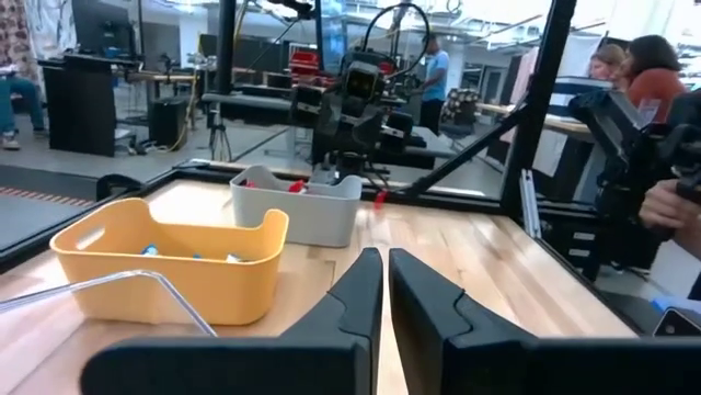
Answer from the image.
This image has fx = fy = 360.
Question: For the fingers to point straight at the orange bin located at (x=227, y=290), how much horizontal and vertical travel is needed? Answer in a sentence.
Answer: The sideways and vertical offset from the gripper's axis to the orange bin located at (x=227, y=290) is 12.6 cm to the left and 13.1 cm down.

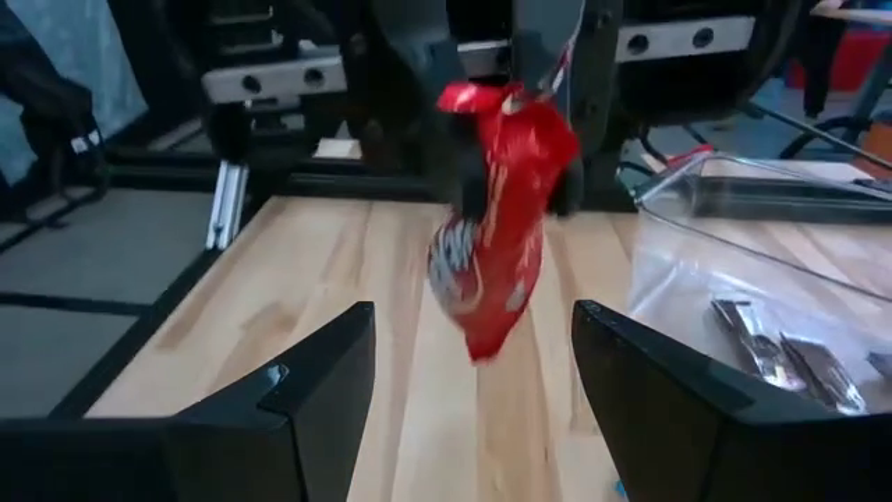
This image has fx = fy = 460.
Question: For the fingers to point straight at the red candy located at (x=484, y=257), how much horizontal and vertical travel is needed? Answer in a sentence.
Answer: The sideways and vertical offset from the gripper's axis to the red candy located at (x=484, y=257) is 0.3 cm to the left and 2.5 cm up.

